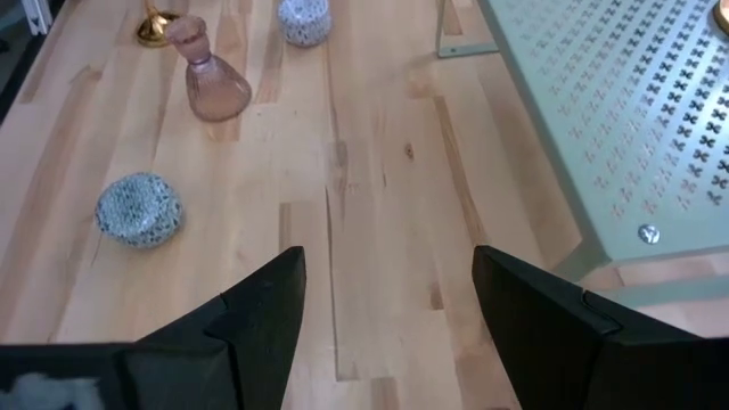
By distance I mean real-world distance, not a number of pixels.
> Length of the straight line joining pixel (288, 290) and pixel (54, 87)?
52.6 centimeters
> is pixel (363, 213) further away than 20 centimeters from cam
Yes
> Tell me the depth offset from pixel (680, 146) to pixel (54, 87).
25.0 centimeters
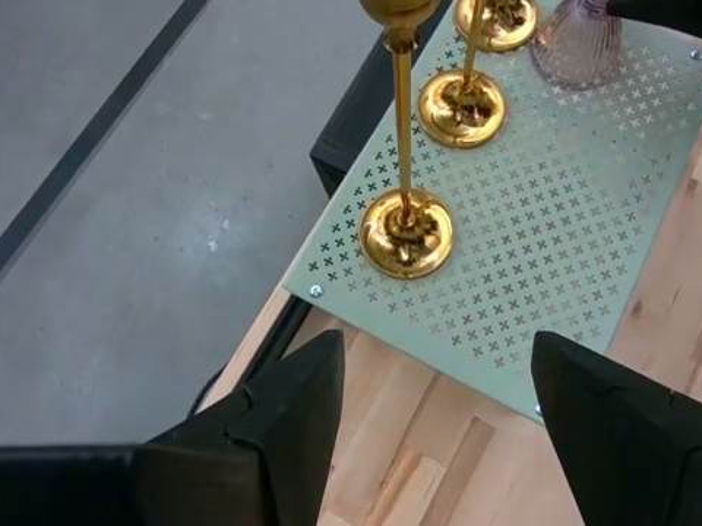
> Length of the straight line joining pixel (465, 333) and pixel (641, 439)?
25.6 centimeters
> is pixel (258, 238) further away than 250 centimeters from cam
No
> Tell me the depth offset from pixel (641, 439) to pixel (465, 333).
25.3 centimeters
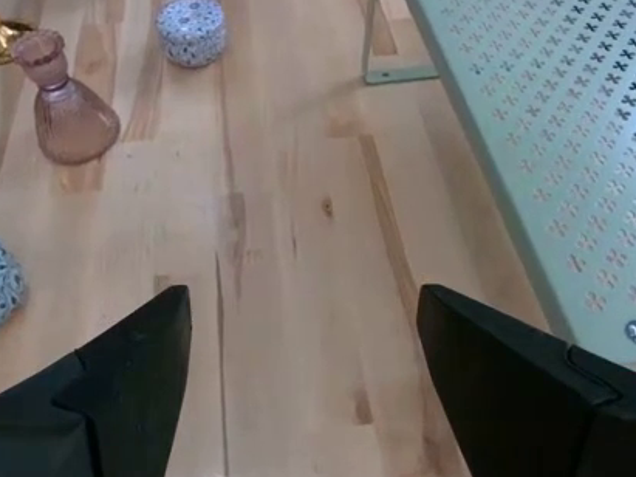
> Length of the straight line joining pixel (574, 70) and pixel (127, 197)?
30.2 centimeters
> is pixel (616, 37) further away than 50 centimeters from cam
No
